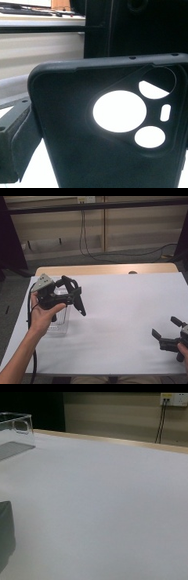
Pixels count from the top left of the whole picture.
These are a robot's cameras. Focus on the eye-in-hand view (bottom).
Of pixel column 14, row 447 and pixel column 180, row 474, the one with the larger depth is pixel column 14, row 447.
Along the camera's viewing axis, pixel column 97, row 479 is 34 cm out.
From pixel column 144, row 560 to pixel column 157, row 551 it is 2 cm.
